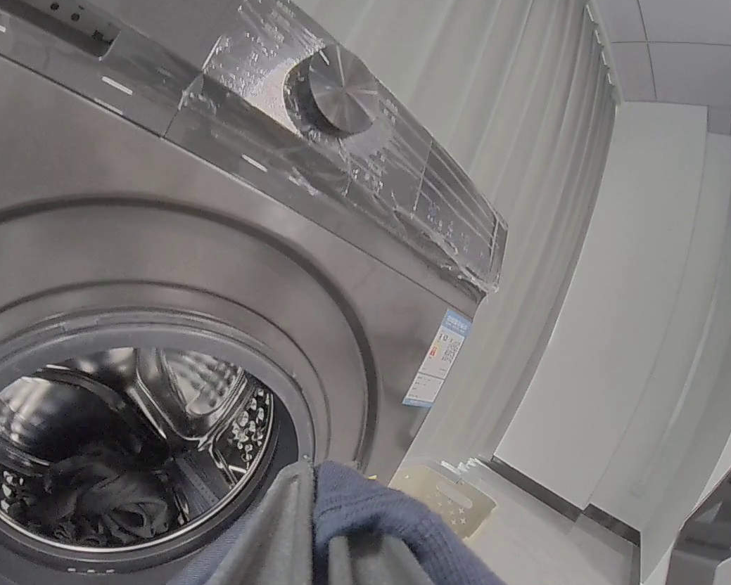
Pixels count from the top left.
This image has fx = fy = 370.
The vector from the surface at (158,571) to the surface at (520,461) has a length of 2.42 m.
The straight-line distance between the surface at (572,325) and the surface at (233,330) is 2.53 m.
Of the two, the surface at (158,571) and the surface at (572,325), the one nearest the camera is the surface at (158,571).
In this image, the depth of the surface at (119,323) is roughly 0.18 m.
